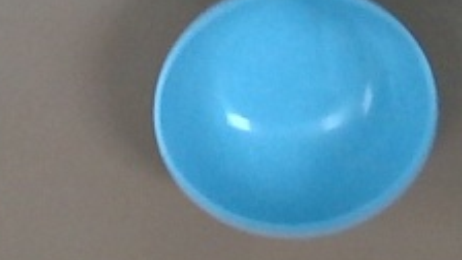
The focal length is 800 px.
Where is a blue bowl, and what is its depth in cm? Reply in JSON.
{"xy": [293, 95], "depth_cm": 43.1}
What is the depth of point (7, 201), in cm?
47.5
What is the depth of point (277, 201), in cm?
42.3
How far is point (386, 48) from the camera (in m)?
0.40
